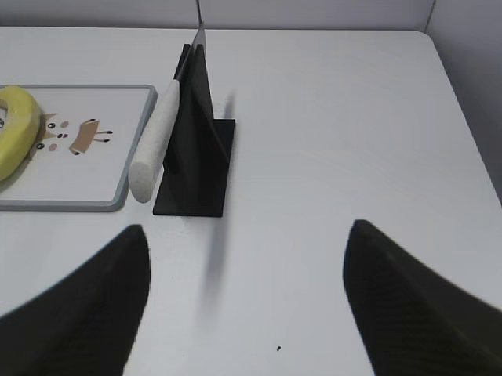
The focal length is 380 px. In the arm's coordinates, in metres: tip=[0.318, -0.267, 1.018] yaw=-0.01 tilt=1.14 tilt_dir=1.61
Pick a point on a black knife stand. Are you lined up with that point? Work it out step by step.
Black knife stand: pixel (200, 150)
Spot straight below the gripper: below the picture
Gap right in the picture ≈ -0.070 m
Gap up in the picture ≈ 0.246 m
Picture right, in the arm's axes = (cos(yaw), sin(yaw)) = (cos(-0.01), sin(-0.01)) = (1.000, -0.010)
Picture up, in the arm's axes = (-sin(yaw), cos(yaw)) = (0.010, 1.000)
Move = gap right × picture right + gap up × picture up = -0.070 × (1.000, -0.010) + 0.246 × (0.010, 1.000) = (-0.068, 0.247) m
Goal = tip + move = (0.318, -0.267) + (-0.068, 0.247) = (0.250, -0.020) m
Length of the move = √((-0.068)² + 0.247²) = 0.256 m
Lined up (within 0.02 m)? 0.256 ≥ 0.02, so no
